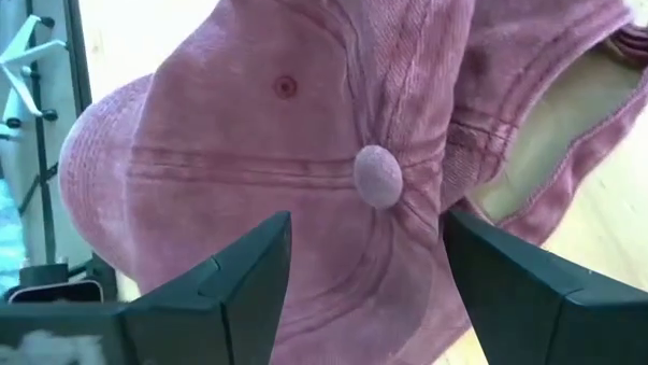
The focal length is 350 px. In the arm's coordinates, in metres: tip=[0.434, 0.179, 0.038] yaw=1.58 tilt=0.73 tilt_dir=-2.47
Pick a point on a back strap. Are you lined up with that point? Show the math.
Back strap: pixel (635, 40)
Spot straight below the gripper: (379, 230)
Offset right in the image ≈ 0.080 m
Offset up in the image ≈ 0.063 m
Image right, in the arm's axes = (cos(yaw), sin(yaw)) = (cos(1.58), sin(1.58)) = (-0.009, 1.000)
Image up, in the arm's axes = (-sin(yaw), cos(yaw)) = (-1.000, -0.009)
Move = offset right · image right + offset up · image up = 0.080 · (-0.009, 1.000) + 0.063 · (-1.000, -0.009) = (-0.064, 0.079) m
Goal = tip + move = (0.434, 0.179) + (-0.064, 0.079) = (0.370, 0.258) m
Distance to move = √((-0.064)² + 0.079²) = 0.102 m
Lined up (within 0.02 m)? 0.102 ≥ 0.02, so no
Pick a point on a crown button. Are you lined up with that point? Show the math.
Crown button: pixel (376, 177)
Spot straight below the gripper: (379, 230)
Offset right in the image ≈ 0.007 m
Offset up in the image ≈ 0.013 m
Image right, in the arm's axes = (cos(yaw), sin(yaw)) = (cos(1.58), sin(1.58)) = (-0.009, 1.000)
Image up, in the arm's axes = (-sin(yaw), cos(yaw)) = (-1.000, -0.009)
Move = offset right · image right + offset up · image up = 0.007 · (-0.009, 1.000) + 0.013 · (-1.000, -0.009) = (-0.013, 0.007) m
Goal = tip + move = (0.434, 0.179) + (-0.013, 0.007) = (0.421, 0.186) m
Distance to move = √((-0.013)² + 0.007²) = 0.015 m
Lined up (within 0.02 m)? 0.015 < 0.02, so yes
